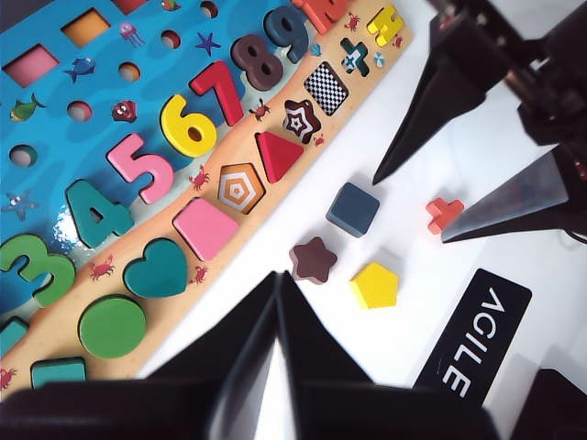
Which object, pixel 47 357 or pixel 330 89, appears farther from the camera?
pixel 330 89

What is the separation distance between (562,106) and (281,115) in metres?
0.19

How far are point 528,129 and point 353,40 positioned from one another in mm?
206

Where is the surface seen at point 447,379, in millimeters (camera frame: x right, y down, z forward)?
(126, 135, 356)

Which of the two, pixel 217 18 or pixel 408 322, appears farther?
pixel 408 322

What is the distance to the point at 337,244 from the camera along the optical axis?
0.32 metres

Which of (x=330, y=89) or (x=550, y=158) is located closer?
(x=550, y=158)

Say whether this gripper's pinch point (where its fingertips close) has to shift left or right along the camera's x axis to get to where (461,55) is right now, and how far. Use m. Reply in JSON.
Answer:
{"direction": "right", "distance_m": 0.070}

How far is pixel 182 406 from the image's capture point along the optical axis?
0.07m

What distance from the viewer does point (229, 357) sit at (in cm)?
8.9

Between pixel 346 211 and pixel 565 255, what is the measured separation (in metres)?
0.28

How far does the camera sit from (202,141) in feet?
0.88

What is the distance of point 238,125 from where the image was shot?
0.954 ft

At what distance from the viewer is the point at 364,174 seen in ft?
1.11

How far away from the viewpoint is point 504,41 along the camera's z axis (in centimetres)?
17.8

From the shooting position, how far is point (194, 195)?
27.1 cm

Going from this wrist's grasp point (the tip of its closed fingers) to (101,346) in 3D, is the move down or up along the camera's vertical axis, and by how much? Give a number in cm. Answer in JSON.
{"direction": "down", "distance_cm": 4.9}

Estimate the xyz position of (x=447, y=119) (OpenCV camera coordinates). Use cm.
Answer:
(6.7, -4.6, 18.9)

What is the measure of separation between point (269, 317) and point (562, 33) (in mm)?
163

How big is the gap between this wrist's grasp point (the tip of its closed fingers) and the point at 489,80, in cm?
11.7

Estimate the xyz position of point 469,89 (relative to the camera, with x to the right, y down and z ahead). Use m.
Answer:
(0.069, -0.054, 0.171)

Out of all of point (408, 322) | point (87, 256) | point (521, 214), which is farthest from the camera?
point (408, 322)

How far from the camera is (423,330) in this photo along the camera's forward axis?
0.32 m

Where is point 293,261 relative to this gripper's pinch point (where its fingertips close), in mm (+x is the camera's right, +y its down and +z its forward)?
(1, 8, 160)

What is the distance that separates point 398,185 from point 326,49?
0.13 m

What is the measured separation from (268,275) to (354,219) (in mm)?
189

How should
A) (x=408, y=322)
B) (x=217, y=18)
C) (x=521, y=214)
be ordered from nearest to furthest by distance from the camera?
(x=521, y=214), (x=217, y=18), (x=408, y=322)
